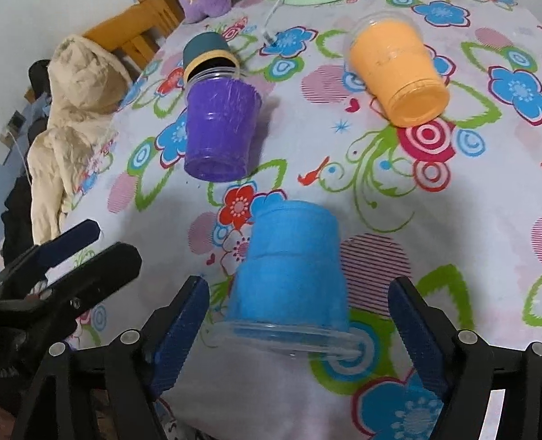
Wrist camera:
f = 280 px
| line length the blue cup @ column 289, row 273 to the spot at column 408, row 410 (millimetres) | 117 |
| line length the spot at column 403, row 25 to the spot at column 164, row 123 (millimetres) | 298 |
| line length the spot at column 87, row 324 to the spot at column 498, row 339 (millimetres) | 378 |
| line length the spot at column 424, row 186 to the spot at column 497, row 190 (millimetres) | 59 |
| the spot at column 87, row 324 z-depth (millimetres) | 250 |
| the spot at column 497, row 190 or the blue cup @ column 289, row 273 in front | blue cup @ column 289, row 273 |
